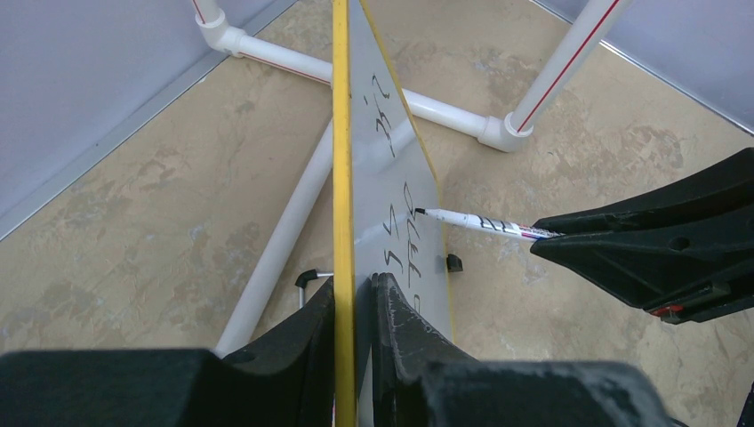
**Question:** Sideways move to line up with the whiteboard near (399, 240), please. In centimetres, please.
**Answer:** right 1.7 cm

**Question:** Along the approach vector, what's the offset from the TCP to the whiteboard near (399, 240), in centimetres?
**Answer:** 4.5 cm

